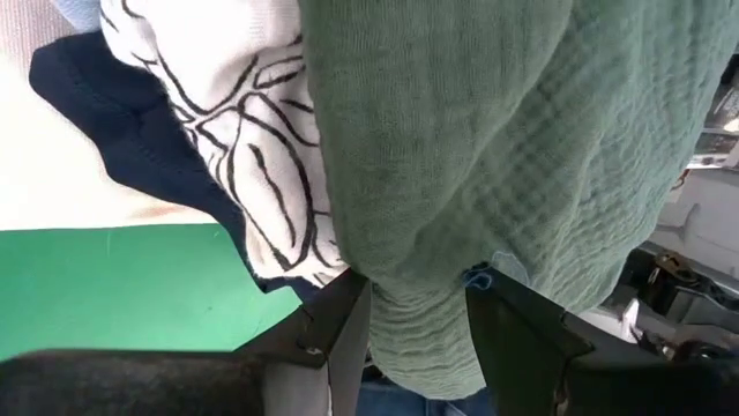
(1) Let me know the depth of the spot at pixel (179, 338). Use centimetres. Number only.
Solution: 19.2
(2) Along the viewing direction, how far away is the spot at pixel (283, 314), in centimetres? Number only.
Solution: 23.3
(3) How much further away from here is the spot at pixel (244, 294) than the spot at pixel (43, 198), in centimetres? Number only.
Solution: 7.6
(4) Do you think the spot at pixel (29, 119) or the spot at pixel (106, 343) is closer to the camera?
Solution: spot at pixel (29, 119)
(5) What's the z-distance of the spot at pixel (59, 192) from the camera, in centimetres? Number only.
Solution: 13.4
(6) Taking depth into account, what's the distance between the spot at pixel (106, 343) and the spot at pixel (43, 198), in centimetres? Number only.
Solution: 7.5
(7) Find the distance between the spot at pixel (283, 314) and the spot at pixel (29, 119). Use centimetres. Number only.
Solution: 15.7
